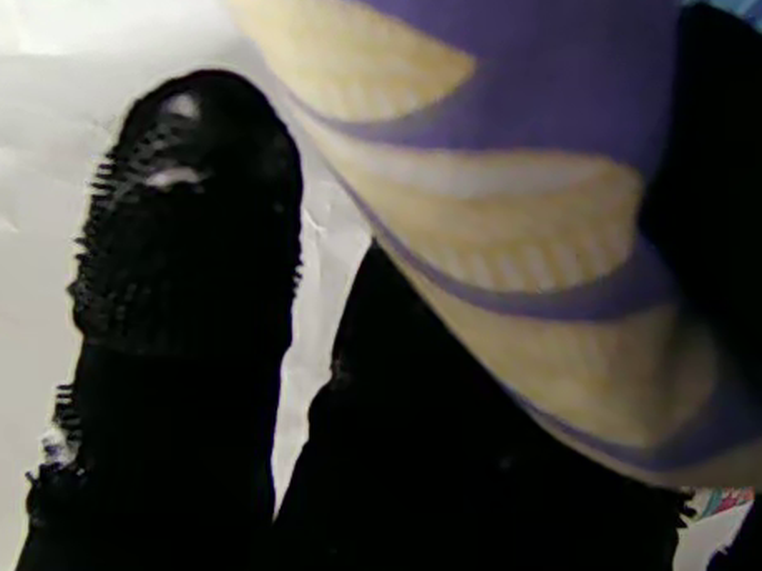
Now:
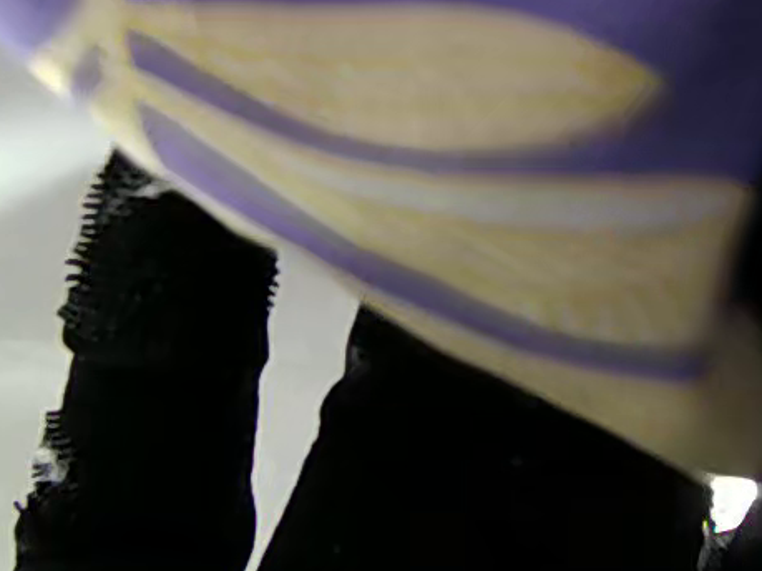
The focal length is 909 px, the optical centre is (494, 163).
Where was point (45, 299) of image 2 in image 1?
hidden
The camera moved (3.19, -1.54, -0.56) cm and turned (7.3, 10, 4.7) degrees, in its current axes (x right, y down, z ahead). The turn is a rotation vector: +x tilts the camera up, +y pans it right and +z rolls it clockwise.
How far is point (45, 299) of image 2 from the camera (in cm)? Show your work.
In image 1: hidden, so can't triangulate
Depth by eye: about 71.9 cm
